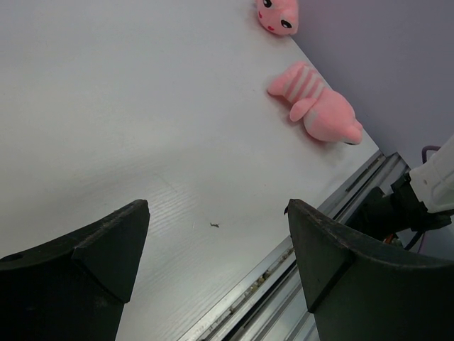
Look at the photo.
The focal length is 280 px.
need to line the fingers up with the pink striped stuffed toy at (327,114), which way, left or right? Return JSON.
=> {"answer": "right"}
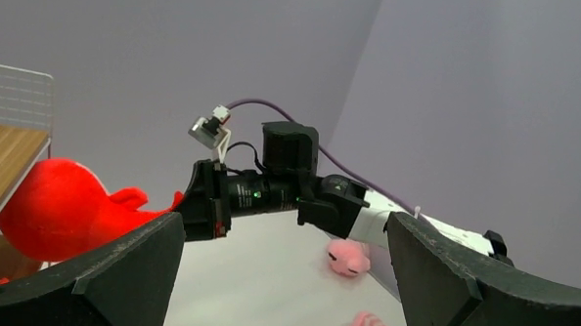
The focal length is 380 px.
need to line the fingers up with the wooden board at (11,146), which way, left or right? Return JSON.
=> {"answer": "left"}
